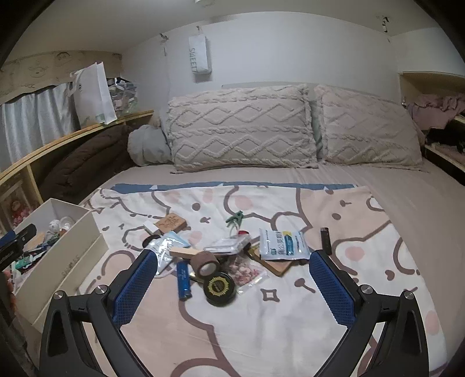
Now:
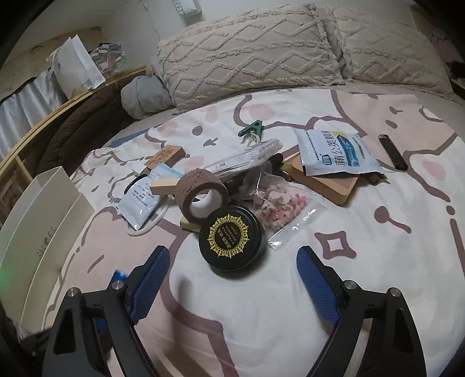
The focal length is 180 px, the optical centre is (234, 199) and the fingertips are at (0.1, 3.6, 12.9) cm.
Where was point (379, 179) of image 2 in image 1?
[307, 261]
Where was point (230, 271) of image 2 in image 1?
[218, 302]
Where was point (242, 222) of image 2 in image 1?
[225, 281]
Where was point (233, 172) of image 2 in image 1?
[223, 255]
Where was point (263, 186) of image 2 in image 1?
[237, 262]
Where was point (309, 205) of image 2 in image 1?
[260, 274]
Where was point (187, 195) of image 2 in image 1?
[200, 265]
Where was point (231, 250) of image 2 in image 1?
[220, 293]
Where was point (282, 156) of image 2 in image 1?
[250, 243]
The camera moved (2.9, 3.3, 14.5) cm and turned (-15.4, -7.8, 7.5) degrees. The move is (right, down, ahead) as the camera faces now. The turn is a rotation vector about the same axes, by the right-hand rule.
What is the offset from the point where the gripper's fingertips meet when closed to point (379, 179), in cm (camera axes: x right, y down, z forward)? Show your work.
In image 1: (307, 261)
Lens distortion: too large to triangulate
Depth ≈ 13.7 cm
Right of the camera ≈ 14.8 cm
Down from the camera ≈ -2.1 cm
Offset = (right, down, depth) - fingertips = (14.8, -2.1, 13.7) - (0.1, 3.6, 12.9) = (14.7, -5.7, 0.8) cm
If I closed now, would that point be between the fingertips? no
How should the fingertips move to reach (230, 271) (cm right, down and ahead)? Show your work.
In image 1: (218, 302)
Lens distortion: too large to triangulate
Depth ≈ 11.6 cm
Right of the camera ≈ -0.2 cm
Down from the camera ≈ 4.9 cm
Offset = (right, down, depth) - fingertips = (-0.2, 4.9, 11.6) - (0.1, 3.6, 12.9) = (-0.3, 1.3, -1.3) cm
If I closed now, would that point be between the fingertips? yes
